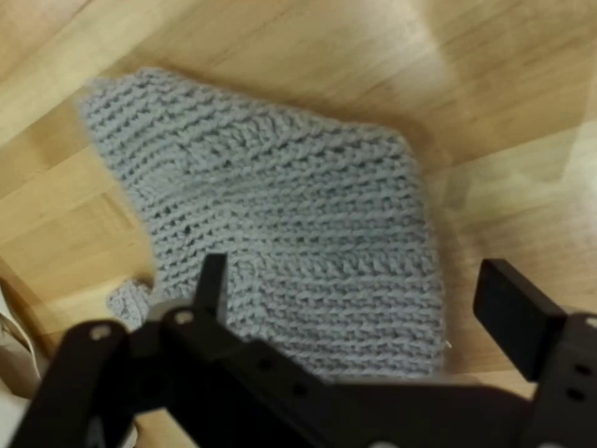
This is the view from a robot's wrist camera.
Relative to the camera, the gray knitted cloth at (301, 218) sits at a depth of 19.6 centimetres.
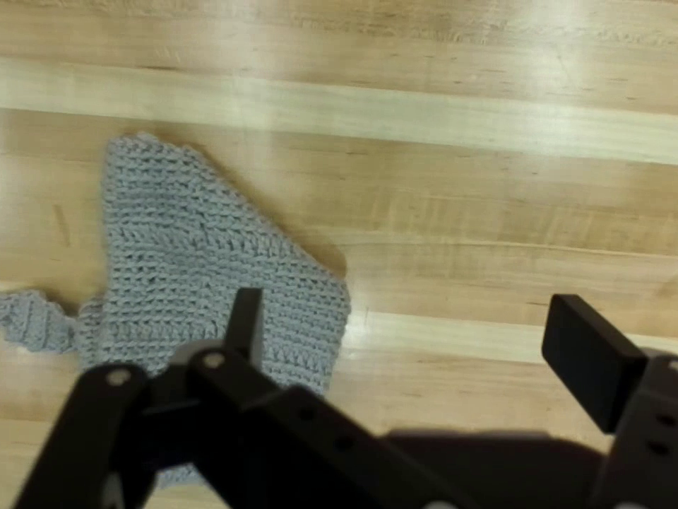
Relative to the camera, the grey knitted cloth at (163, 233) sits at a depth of 28.3 centimetres.
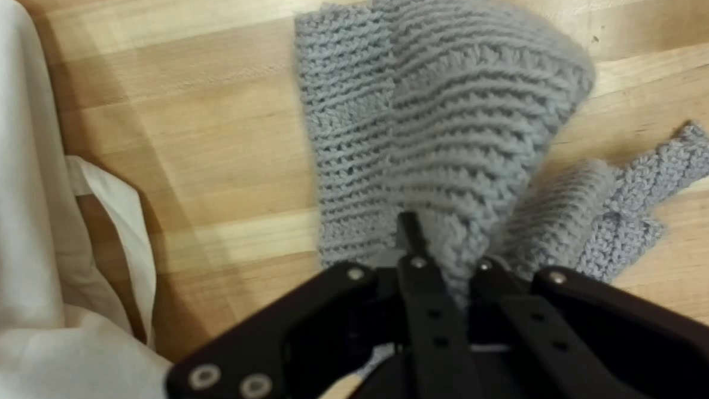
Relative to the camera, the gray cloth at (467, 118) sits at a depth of 15.2 centimetres.
